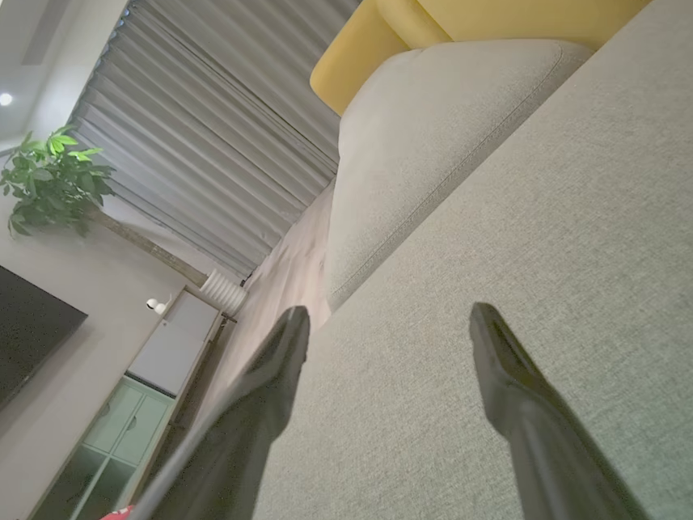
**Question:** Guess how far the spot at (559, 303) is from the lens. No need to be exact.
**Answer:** about 194 mm

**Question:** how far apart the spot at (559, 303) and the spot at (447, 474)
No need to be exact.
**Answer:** about 103 mm

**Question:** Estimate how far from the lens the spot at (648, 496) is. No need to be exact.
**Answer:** about 118 mm

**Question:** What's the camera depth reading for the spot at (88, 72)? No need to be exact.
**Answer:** about 3541 mm

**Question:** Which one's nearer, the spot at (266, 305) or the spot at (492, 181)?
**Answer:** the spot at (492, 181)

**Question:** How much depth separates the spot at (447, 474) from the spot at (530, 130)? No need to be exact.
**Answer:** about 173 mm

